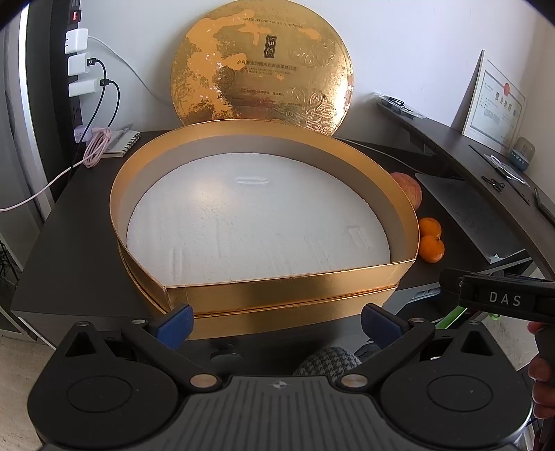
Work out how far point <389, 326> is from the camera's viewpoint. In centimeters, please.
10.7
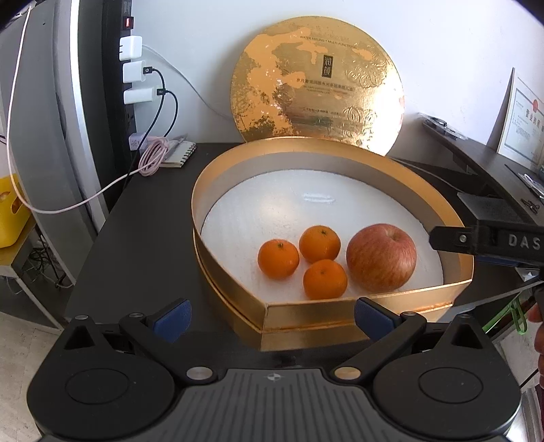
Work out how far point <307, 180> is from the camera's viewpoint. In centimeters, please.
43.4
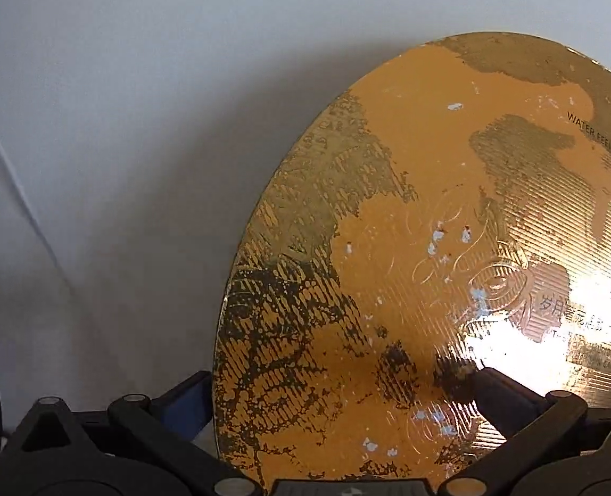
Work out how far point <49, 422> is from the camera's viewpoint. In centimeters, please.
7.6
